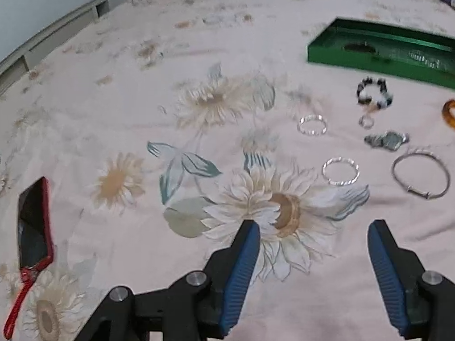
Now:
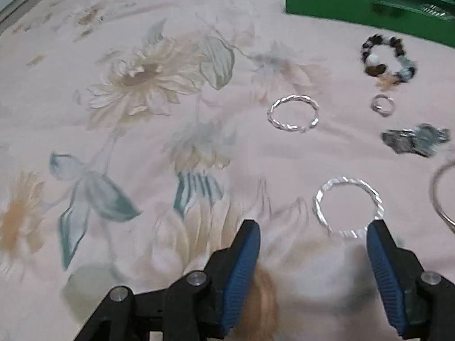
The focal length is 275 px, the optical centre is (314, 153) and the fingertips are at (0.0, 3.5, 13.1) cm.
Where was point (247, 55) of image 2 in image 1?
[283, 91]
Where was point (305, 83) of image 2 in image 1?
[319, 109]
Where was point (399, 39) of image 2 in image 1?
[384, 80]
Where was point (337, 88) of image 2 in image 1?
[339, 112]
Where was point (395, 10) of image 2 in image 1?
[386, 60]
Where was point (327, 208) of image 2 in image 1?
[328, 171]
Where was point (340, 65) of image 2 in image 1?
[342, 98]
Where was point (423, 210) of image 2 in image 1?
[385, 176]
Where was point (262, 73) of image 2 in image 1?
[293, 102]
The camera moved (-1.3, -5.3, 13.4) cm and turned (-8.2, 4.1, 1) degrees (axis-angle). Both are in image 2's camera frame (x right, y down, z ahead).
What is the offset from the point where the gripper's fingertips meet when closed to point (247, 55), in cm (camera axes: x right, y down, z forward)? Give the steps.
Match in image 1: (283, 91)
Lens distortion: too large to triangulate
Estimated depth ≈ 24.1 cm
Right of the camera ≈ -6.3 cm
Down from the camera ≈ -9.1 cm
Offset = (right, down, depth) - fingertips = (-6.3, -9.1, 24.1) - (0.0, 3.5, 13.1) = (-6.3, -12.6, 11.0) cm
Between the fingers? no
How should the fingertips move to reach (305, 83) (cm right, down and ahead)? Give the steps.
Match in image 1: (319, 109)
Lens distortion: too large to triangulate
Estimated depth ≈ 22.1 cm
Right of the camera ≈ -0.8 cm
Down from the camera ≈ -5.8 cm
Offset = (right, down, depth) - fingertips = (-0.8, -5.8, 22.1) - (0.0, 3.5, 13.1) = (-0.8, -9.3, 9.0) cm
Between the fingers? no
